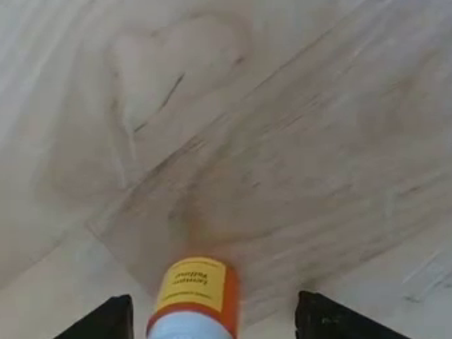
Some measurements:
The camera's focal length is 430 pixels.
[request] Please report the left/right offset of the tiny food coloring bottle at <194, 334> from the gripper. (Unit: cm) Answer in JSON. Count right as positive.
[reply] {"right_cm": -0.6}
[request] Tell me the distance between the camera and the tiny food coloring bottle at <194, 334>. (Unit: cm) Answer in JSON.
[reply] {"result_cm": 8.5}
